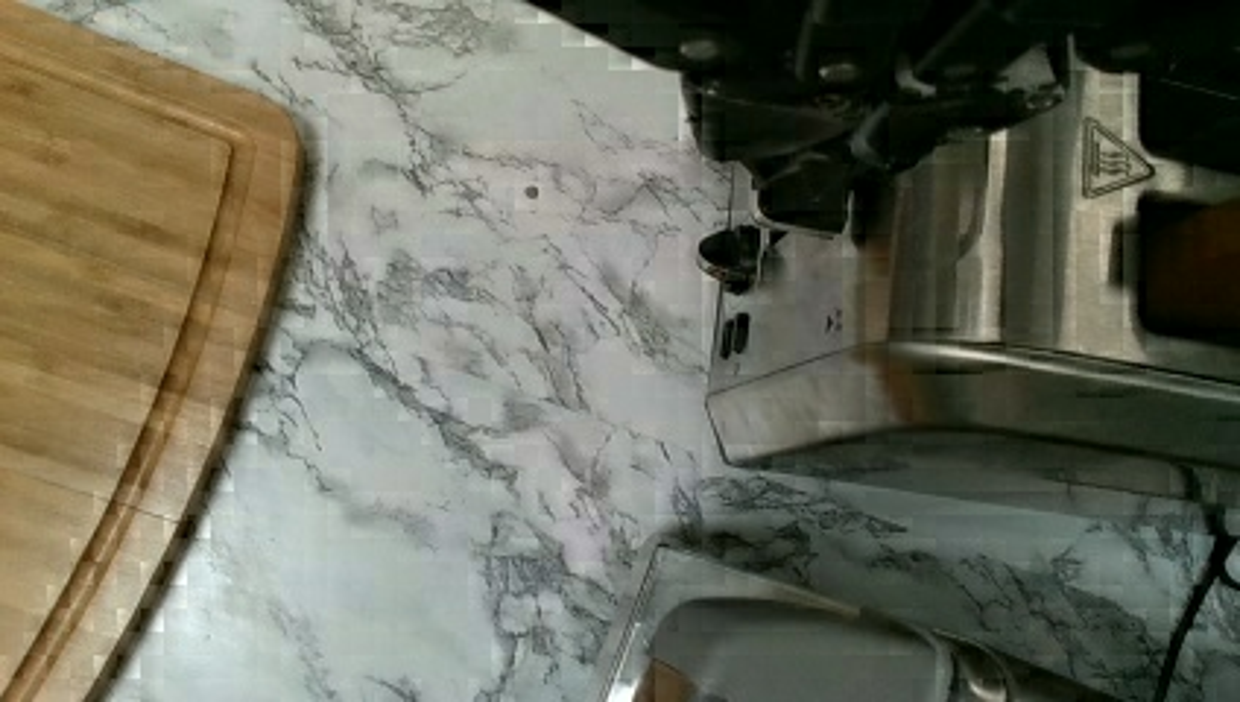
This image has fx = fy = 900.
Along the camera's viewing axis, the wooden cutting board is 35.2 centimetres out.
